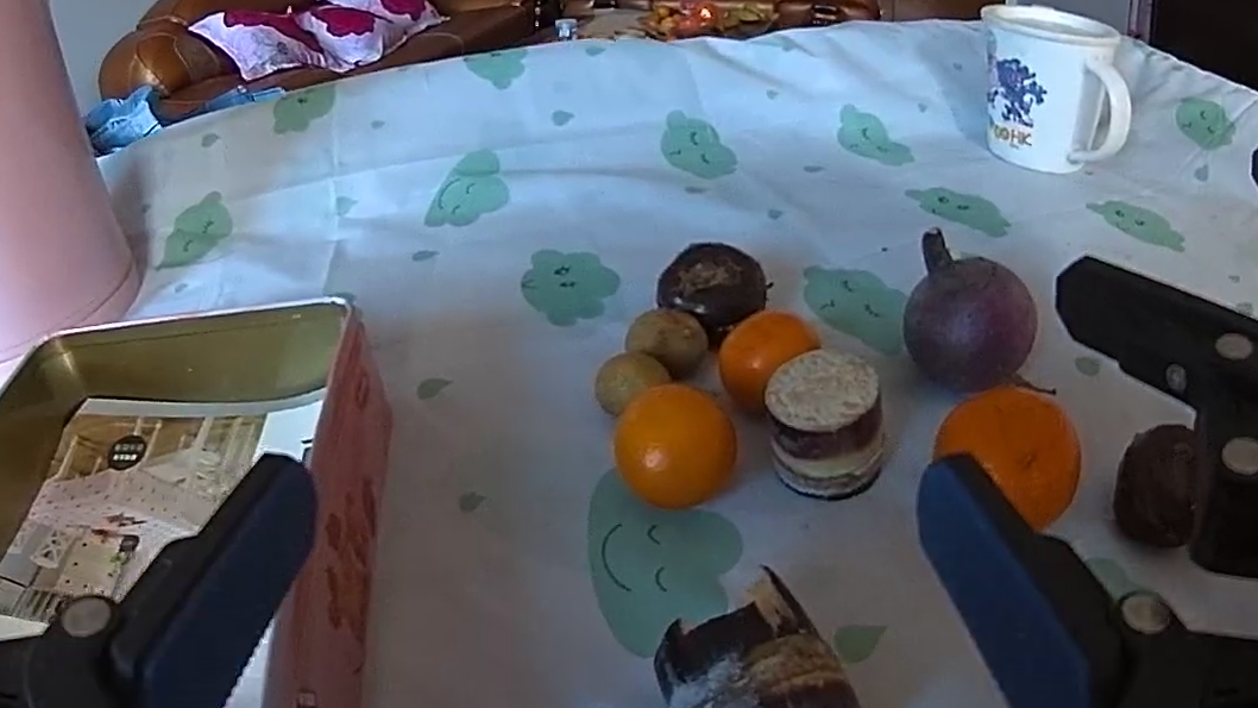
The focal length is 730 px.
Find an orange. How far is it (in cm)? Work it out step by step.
Location: (678, 450)
Edge pixels: (631, 402), (719, 490)
Apparent size = sqrt((719 - 631)^2 + (490 - 402)^2) = 124 px
Physical size ≈ 3.6 cm
Distance = focal length * physical size / apparent size = 730 * 3.6 / 124 = 21.2 cm
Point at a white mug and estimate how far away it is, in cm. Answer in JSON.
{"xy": [1054, 80], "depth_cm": 37.9}
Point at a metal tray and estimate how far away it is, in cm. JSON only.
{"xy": [249, 354], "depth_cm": 24.6}
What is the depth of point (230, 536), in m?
0.078
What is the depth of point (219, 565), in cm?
7.4
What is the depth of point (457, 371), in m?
0.274
